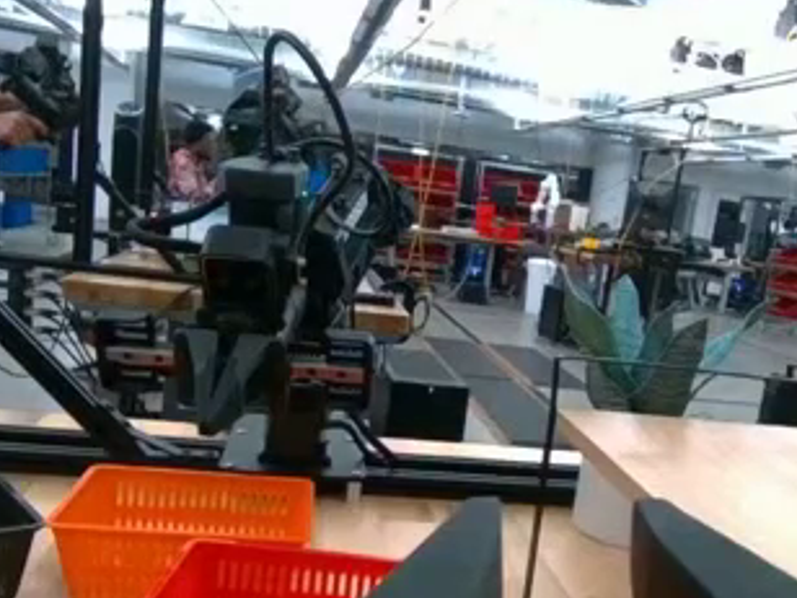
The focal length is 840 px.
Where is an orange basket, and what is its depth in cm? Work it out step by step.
Location: (109, 547)
Edge pixels: (55, 537), (309, 537)
Span in pixels = 309 - 55 = 254 px
Actual span ≈ 17.2 cm
Depth = focal length * actual span / span in pixels = 840 * 17.2 / 254 = 56.9 cm
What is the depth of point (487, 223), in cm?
436.4
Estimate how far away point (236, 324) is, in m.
0.555
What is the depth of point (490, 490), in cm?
80.9
